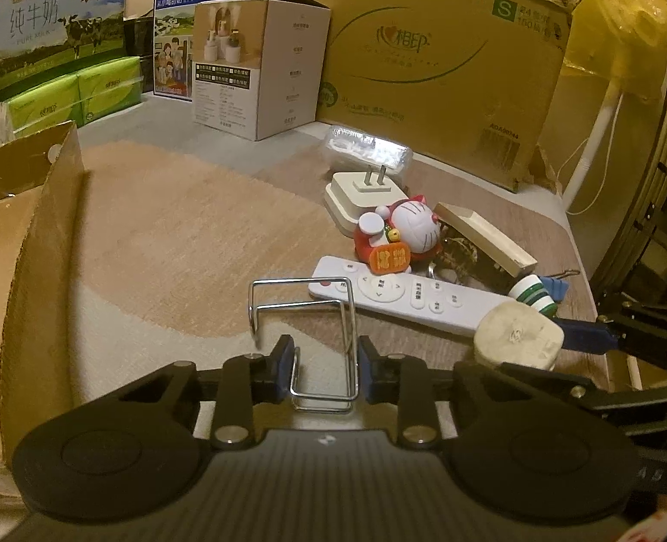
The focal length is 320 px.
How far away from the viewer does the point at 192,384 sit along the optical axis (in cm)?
8.8

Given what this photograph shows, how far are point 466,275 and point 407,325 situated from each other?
0.07 m

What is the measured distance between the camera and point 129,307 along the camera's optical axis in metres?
0.17

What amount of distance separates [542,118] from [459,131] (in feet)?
0.38

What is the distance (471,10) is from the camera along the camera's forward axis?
26.1cm

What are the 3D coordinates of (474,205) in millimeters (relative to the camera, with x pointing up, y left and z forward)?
(73, -159, 332)

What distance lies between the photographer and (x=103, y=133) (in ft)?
1.13

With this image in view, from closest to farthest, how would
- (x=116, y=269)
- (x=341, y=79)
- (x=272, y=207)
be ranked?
(x=116, y=269) → (x=272, y=207) → (x=341, y=79)

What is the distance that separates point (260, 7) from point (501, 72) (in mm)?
290

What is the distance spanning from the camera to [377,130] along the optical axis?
16.56 inches

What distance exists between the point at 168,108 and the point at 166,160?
218 millimetres

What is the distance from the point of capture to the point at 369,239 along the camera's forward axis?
0.21m

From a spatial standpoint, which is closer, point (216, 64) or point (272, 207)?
point (272, 207)

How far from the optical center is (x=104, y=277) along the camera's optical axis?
0.581 feet

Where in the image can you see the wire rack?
(352, 335)

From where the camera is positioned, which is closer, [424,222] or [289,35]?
[424,222]

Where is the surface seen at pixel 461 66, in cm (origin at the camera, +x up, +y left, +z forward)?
(25.0, -16.0, 31.5)

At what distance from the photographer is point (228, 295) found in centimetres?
18.9
